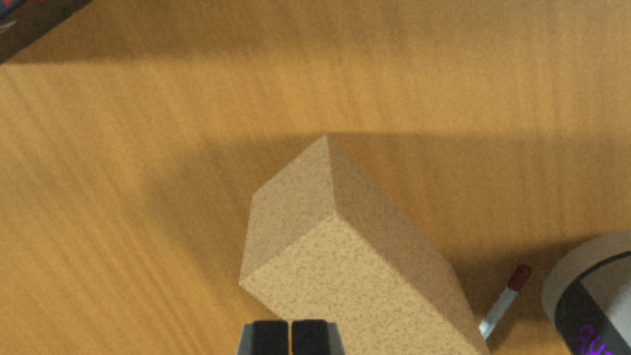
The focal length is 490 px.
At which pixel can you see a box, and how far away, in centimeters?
(362, 278), 17.1 centimeters

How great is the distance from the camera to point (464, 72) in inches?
8.23

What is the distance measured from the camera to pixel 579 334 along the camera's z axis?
229 millimetres

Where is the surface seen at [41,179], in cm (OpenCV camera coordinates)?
(-13.0, 0.1, 22.4)

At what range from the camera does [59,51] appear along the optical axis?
0.199m

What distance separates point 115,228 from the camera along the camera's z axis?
9.38 inches

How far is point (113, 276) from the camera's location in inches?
9.92

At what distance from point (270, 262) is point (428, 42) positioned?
108mm

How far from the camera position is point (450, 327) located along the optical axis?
182mm

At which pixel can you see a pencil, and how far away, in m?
[490,321], 0.264 m

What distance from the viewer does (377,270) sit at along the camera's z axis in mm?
169

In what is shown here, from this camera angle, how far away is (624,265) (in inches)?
8.99

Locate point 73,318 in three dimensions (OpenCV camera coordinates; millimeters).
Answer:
(-137, 80, 265)

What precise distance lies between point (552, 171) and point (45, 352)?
0.292 meters
